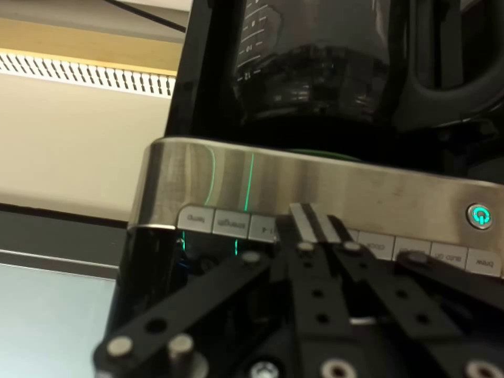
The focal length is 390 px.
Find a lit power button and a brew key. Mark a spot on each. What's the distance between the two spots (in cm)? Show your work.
Lit power button: at (481, 216), depth ≈ 18.0 cm
Brew key: at (483, 261), depth ≈ 17.2 cm
Difference in the image plane ≈ 2.0 cm
Depth difference = 18.0 - 17.2 = 0.8 cm
Distance = √(difference in the image plane² + depth difference²) = √(2.0² + 0.8²) = 2.2 cm
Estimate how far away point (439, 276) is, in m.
0.113
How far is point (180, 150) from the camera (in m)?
0.192
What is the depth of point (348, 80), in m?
0.226
